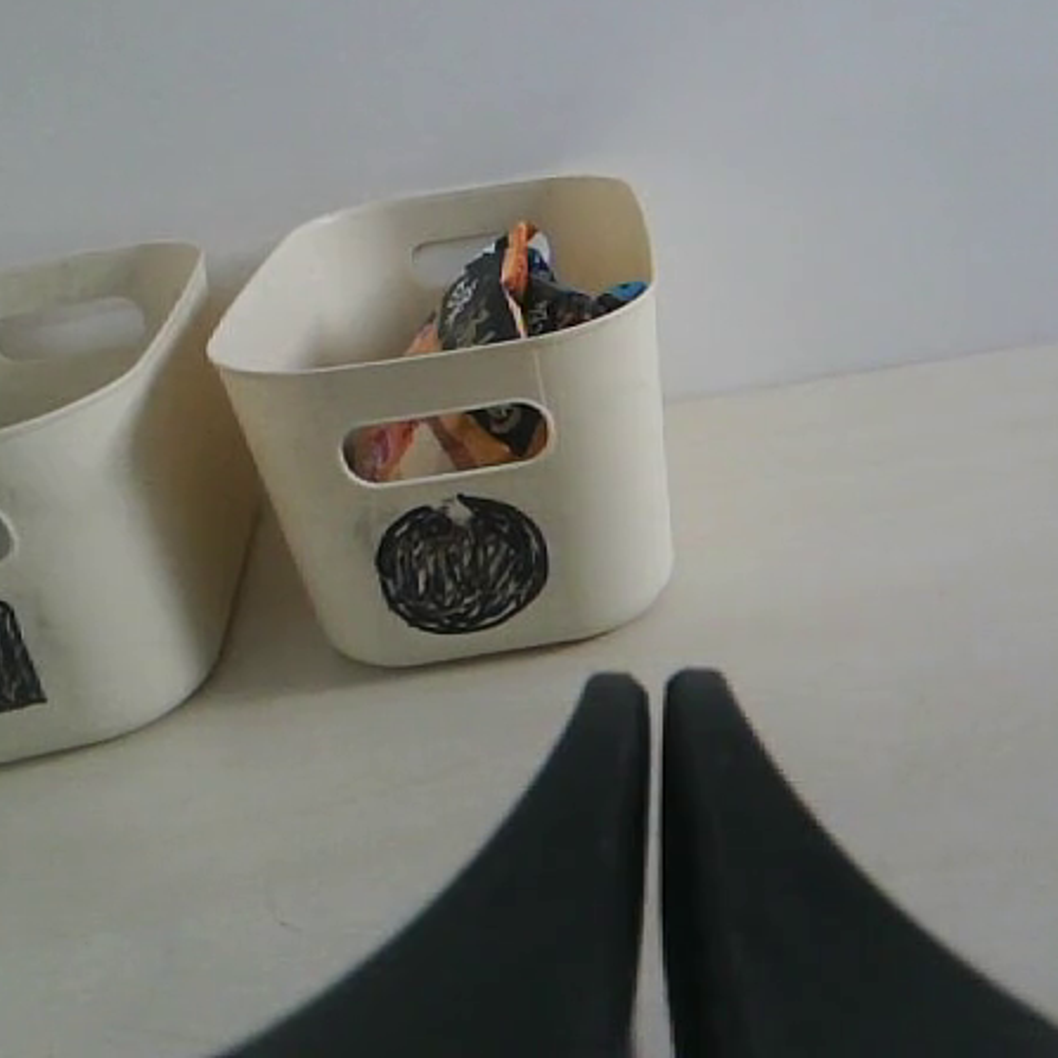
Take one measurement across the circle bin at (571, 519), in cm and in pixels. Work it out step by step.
Physical size ~ 15.6 cm
Edges: (257, 456), (659, 391)
Apparent size = sqrt((659 - 257)**2 + (456 - 391)**2) = 407 px
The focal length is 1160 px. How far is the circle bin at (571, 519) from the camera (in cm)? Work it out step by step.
Distance from the camera = focal length * physical size / apparent size = 1160 * 15.6 / 407 = 44.5 cm
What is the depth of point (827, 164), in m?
0.63
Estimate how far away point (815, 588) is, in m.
0.50
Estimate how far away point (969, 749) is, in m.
0.40
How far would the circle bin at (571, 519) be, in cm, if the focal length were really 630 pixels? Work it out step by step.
Distance from the camera = focal length * physical size / apparent size = 630 * 15.6 / 407 = 24.1 cm
